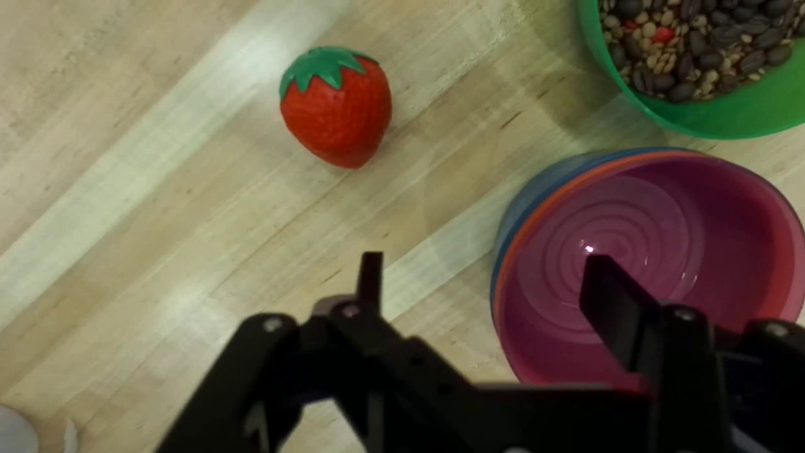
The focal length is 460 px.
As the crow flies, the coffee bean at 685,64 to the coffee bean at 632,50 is 1 in.
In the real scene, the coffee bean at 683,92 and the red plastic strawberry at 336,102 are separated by 6 in, point to point.
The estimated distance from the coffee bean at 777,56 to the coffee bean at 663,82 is 2 in.
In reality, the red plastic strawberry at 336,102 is 2 in wide.
